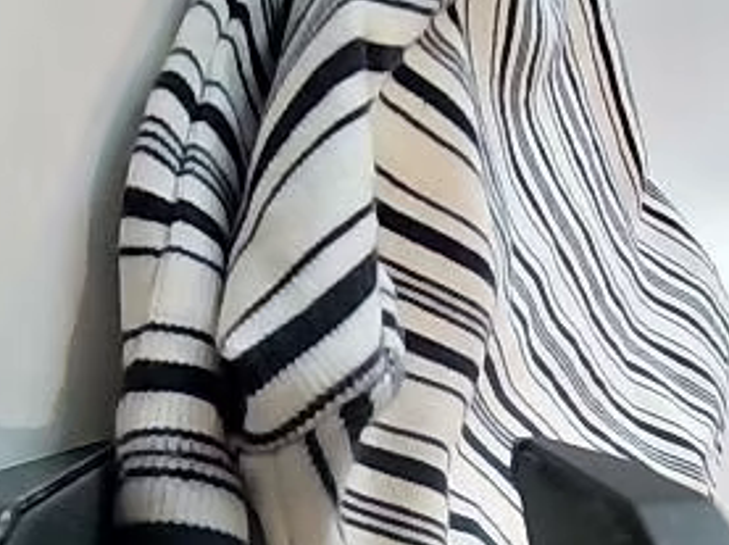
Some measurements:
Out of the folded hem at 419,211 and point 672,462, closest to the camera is the folded hem at 419,211.
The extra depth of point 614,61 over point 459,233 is 0.136 metres.
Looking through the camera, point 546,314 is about 0.200 metres away.
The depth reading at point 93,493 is 0.080 metres.
